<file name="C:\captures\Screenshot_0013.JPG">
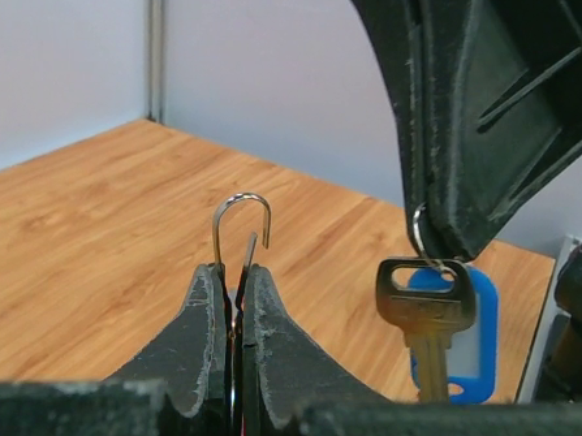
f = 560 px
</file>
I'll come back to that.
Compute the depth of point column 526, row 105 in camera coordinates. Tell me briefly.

169mm.

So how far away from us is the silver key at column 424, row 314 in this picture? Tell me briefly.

It's roughly 142mm from the lens.

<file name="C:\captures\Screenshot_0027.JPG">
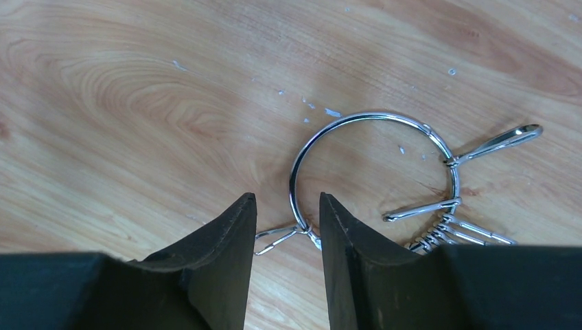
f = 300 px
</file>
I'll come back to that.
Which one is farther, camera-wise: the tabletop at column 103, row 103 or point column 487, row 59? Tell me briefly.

I'd go with the tabletop at column 103, row 103.

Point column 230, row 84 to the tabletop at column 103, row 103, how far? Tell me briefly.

My estimate is 73mm.

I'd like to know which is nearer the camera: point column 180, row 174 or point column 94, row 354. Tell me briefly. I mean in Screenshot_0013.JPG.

I'd say point column 94, row 354.

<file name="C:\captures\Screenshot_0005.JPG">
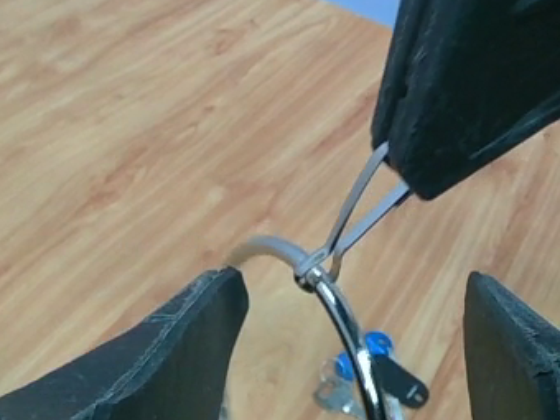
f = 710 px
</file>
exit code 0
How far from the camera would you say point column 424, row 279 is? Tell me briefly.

About 551mm.

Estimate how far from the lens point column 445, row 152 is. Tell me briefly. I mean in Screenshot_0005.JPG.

I'd estimate 122mm.

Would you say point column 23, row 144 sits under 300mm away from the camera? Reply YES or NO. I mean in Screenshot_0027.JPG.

YES.

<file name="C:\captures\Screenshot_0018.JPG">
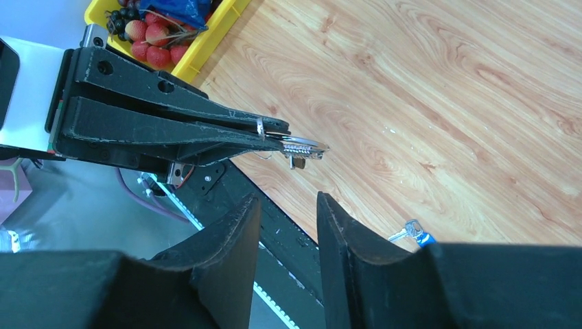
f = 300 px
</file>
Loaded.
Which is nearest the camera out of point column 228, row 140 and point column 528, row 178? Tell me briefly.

Point column 228, row 140 is nearer.

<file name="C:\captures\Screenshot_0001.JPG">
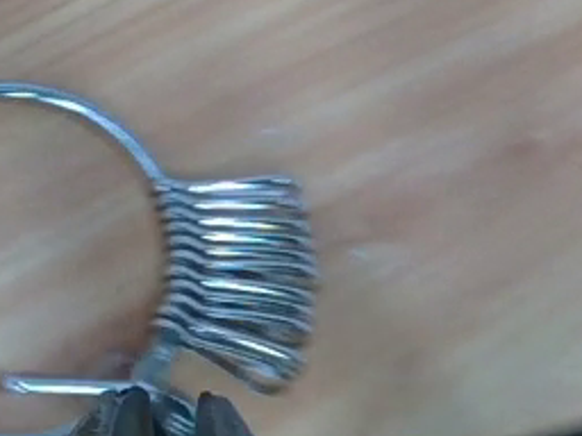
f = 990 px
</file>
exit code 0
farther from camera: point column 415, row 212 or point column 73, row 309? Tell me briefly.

My answer is point column 415, row 212.

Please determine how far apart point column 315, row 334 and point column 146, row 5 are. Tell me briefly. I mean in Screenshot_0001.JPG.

They're about 93mm apart.

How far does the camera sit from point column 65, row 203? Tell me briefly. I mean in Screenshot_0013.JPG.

718mm or so.

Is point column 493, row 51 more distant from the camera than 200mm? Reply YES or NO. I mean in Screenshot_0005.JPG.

NO.

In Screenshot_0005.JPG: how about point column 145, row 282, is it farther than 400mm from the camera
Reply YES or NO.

YES.

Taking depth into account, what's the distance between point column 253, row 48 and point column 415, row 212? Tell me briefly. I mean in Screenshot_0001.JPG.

Straight line: 63mm.

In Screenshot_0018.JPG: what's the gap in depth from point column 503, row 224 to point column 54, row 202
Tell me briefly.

Something like 208mm.

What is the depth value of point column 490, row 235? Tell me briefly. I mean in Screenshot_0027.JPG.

Roughly 151mm from the viewpoint.

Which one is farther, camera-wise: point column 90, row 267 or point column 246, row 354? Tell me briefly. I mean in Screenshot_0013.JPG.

The farther one is point column 90, row 267.

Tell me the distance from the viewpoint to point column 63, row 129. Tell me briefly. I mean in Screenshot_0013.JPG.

It's 880mm away.

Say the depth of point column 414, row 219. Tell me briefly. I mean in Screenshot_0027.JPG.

That's 155mm.

